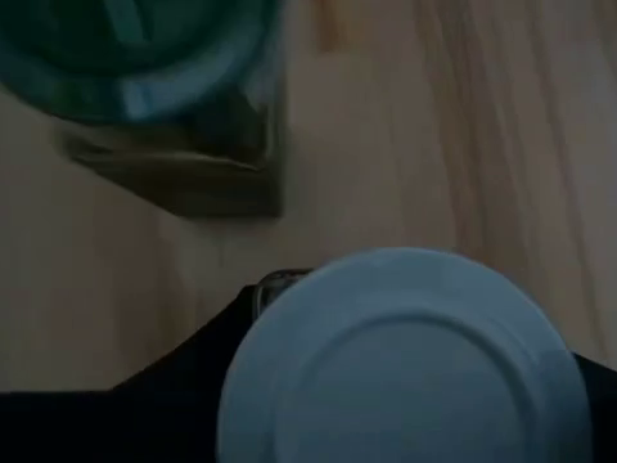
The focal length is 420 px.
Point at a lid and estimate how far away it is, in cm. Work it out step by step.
Position in the image: (405, 364)
Edges: (235, 356), (570, 355)
Size in the image = sqrt((570 - 235)^2 + (356 - 355)^2) = 335 px
True size ≈ 4.1 cm
Depth = focal length * true size / size in the image = 420 * 4.1 / 335 = 5.1 cm
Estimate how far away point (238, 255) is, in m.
0.16
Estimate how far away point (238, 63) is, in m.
0.06
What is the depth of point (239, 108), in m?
0.06
